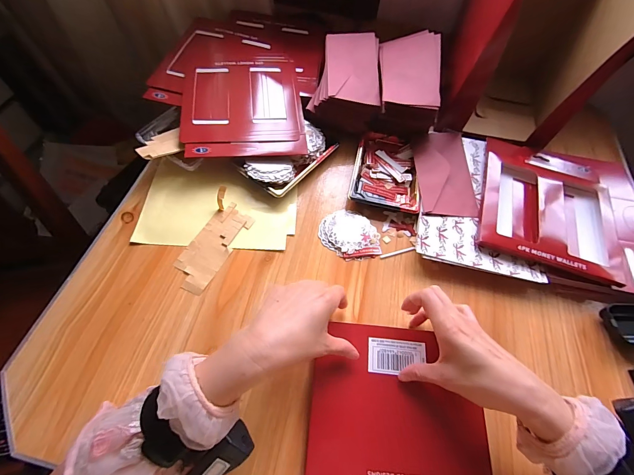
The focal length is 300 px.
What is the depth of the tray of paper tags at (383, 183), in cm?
51.8
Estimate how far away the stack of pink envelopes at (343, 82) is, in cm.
55.9
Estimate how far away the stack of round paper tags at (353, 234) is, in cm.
46.3
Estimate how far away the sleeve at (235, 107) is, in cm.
54.1
